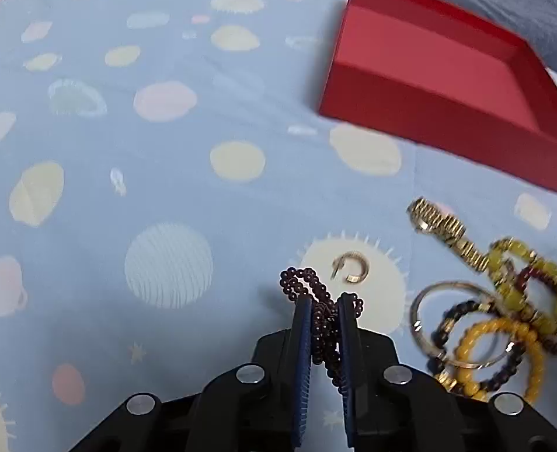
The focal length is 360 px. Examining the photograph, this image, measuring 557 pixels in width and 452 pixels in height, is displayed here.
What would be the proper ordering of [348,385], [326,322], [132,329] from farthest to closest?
[132,329] → [326,322] → [348,385]

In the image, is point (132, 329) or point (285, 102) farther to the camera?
point (285, 102)

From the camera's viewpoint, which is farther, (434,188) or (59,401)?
(434,188)

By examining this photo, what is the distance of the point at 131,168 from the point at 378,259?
15.7cm

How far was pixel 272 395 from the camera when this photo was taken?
7.3 cm

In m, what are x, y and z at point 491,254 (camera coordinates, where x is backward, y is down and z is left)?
(-0.202, 0.020, -0.136)

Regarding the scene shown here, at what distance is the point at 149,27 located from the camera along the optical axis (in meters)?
0.301

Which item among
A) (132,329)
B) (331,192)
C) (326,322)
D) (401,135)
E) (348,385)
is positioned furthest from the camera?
(401,135)

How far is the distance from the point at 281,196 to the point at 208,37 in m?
0.194

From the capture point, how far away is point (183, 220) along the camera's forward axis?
194mm

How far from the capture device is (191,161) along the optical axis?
0.711ft

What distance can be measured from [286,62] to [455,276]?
8.70 inches

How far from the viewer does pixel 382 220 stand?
211 millimetres

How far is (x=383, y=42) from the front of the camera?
334 mm

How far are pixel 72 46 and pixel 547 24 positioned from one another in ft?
3.855

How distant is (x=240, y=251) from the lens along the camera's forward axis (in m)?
0.188

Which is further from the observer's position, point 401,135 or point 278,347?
point 401,135

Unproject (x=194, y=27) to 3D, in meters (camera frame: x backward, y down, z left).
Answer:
(-0.307, -0.191, 0.087)

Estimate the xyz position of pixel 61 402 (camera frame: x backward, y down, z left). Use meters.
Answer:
(-0.132, 0.083, 0.105)

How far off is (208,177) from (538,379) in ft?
0.762

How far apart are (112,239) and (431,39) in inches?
15.81

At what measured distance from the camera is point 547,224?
22.9 cm

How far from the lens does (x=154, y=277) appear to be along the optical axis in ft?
0.570
